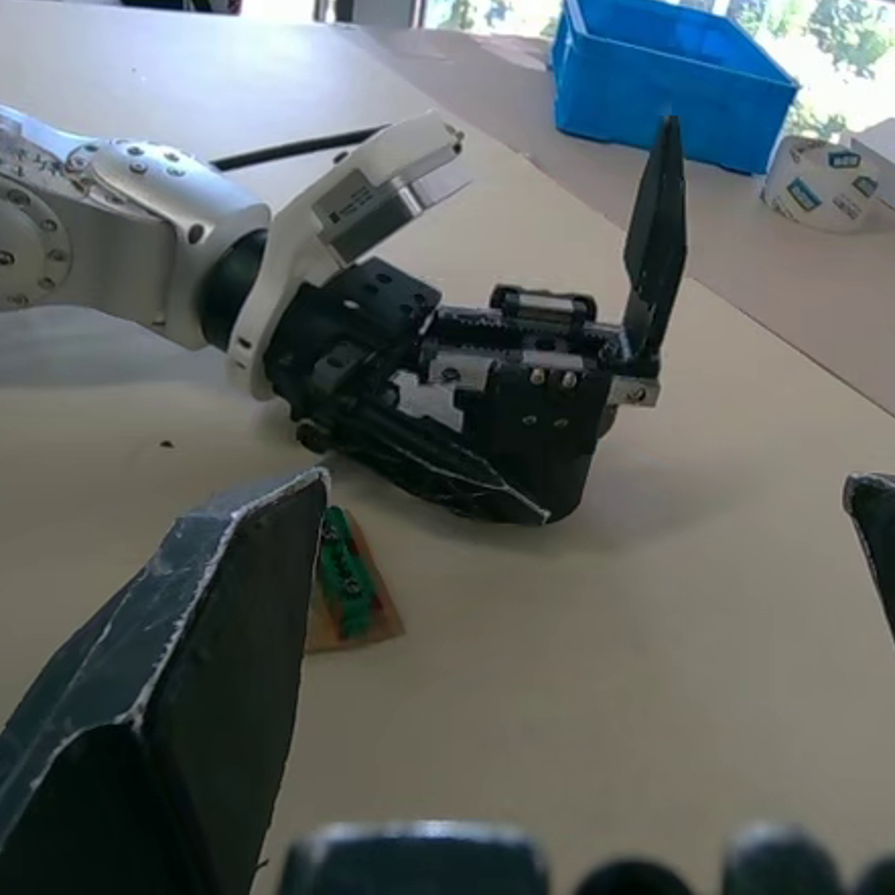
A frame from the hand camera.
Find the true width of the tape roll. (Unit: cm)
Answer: about 8.0 cm
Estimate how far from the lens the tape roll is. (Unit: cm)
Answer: about 59.1 cm
